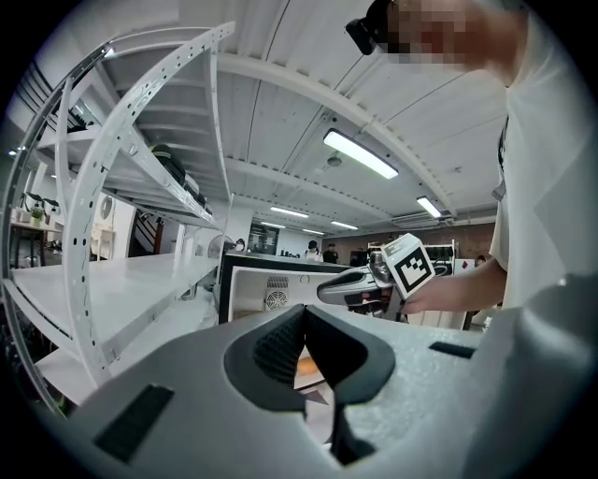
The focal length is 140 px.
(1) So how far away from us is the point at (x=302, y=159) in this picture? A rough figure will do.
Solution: I'd estimate 231 cm.
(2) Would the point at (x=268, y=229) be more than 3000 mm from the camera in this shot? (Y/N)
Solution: Y
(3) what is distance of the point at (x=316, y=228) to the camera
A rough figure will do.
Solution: It's 457 cm away.
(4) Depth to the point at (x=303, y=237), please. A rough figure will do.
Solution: Looks like 460 cm.
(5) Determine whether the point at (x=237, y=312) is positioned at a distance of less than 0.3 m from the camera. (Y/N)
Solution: N
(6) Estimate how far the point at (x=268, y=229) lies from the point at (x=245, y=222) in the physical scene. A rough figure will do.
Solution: Looks like 92 cm.
